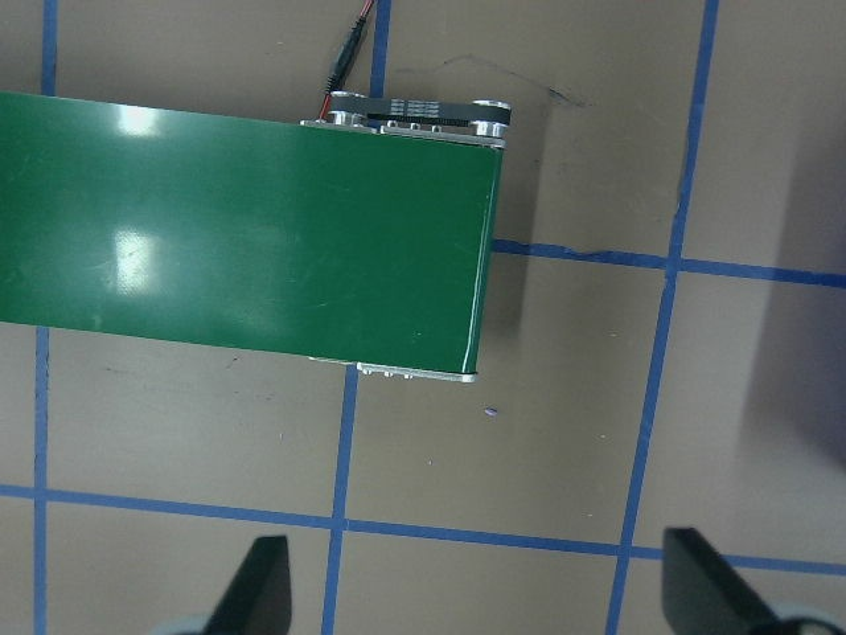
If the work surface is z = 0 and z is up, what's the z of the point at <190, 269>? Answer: Relative to the work surface, the height of the point at <190, 269> is 67 millimetres.
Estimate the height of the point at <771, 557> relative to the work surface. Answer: Measured up from the work surface, the point at <771, 557> is at 0 millimetres.
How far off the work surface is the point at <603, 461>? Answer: Measured up from the work surface, the point at <603, 461> is at 0 millimetres.
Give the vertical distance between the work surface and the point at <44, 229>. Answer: Relative to the work surface, the height of the point at <44, 229> is 66 millimetres.
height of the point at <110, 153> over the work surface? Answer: The point at <110, 153> is 65 millimetres above the work surface.
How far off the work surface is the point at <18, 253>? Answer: Relative to the work surface, the height of the point at <18, 253> is 67 millimetres.
